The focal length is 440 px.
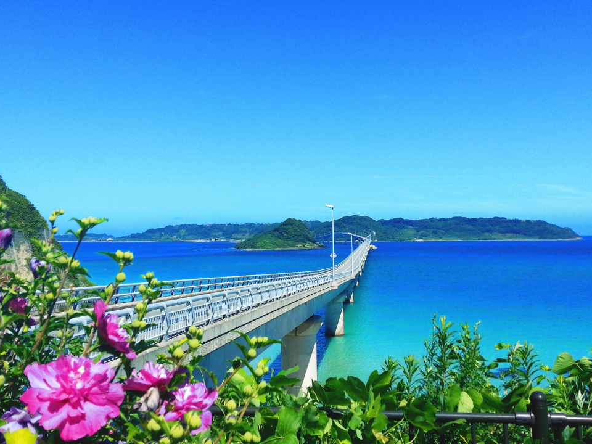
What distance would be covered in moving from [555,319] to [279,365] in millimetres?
32579

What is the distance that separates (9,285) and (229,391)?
90 centimetres

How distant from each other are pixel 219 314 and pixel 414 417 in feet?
39.4

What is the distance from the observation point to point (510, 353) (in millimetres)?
3858

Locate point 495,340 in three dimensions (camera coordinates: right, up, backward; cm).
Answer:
(1716, -1022, -3707)

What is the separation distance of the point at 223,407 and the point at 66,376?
121 cm

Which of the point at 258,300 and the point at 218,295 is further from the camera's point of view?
the point at 258,300

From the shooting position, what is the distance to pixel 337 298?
41.3 metres

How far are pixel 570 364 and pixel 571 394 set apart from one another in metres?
0.34

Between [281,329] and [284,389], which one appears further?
[281,329]

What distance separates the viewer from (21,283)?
1.56 m

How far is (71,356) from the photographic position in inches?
43.1

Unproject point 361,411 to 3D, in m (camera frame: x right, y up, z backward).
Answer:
(0.32, -0.92, -2.11)

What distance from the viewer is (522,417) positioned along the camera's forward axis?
7.37 feet

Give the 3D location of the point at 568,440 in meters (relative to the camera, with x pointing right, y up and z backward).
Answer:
(1.35, -1.09, -2.14)

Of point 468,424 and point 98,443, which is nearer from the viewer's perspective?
point 98,443

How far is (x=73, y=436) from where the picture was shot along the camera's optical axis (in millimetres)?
952

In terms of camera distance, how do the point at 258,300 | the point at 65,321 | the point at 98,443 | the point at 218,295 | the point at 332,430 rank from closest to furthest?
the point at 98,443 < the point at 65,321 < the point at 332,430 < the point at 218,295 < the point at 258,300

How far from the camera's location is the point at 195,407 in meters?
1.17

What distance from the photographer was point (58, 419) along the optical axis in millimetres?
963

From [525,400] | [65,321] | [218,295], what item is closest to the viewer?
[65,321]

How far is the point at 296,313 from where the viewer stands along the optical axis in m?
22.6

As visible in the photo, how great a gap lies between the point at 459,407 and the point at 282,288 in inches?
779
